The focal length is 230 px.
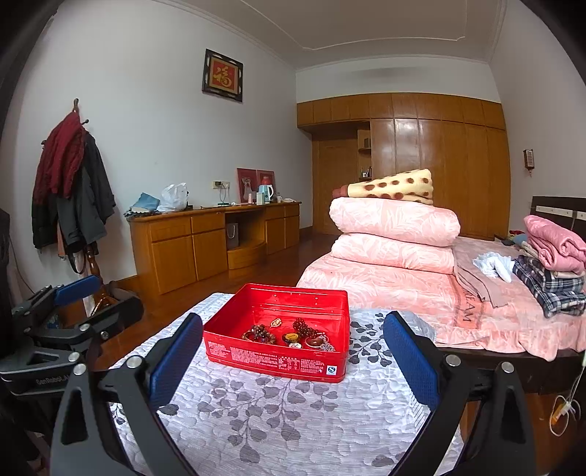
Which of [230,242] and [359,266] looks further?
[230,242]

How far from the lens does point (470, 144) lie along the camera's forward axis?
2.288 metres

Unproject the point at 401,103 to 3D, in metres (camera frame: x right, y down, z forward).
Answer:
(1.714, -2.306, 2.693)

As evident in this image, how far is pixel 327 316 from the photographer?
52.3 cm

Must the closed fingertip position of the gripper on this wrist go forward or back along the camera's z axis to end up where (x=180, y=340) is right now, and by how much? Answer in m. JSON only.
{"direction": "back", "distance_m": 0.043}

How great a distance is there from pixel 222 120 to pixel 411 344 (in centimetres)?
289.4

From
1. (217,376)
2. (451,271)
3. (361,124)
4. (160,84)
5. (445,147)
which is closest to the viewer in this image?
(217,376)

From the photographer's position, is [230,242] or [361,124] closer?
[230,242]

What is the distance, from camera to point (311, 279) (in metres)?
0.983

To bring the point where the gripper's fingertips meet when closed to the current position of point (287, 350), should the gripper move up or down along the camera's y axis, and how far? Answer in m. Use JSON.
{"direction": "down", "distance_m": 0.114}

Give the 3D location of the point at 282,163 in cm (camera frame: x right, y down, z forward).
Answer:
(-16.2, -141.0, 349.8)

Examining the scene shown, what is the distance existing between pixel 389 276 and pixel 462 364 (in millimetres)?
932

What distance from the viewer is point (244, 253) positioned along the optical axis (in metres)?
2.235

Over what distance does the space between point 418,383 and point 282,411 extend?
262 mm

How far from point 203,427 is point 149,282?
1713mm

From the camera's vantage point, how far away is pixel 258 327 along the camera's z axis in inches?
17.55

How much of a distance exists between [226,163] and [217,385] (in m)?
2.631

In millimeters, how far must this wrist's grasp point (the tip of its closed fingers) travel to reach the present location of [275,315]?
423

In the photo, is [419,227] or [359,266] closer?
[419,227]

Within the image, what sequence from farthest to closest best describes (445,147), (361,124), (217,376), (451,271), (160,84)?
(361,124)
(445,147)
(160,84)
(451,271)
(217,376)

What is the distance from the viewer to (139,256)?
62.42 inches

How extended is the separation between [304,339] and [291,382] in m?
0.118

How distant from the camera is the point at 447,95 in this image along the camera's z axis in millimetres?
2241

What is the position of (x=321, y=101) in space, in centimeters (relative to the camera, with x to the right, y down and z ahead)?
(51.0, -264.8, 337.9)

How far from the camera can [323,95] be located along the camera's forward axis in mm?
3334

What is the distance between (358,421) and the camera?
0.232 m

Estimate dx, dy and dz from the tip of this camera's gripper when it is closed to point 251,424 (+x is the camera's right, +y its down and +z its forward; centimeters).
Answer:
(-5.7, 19.8, 10.3)
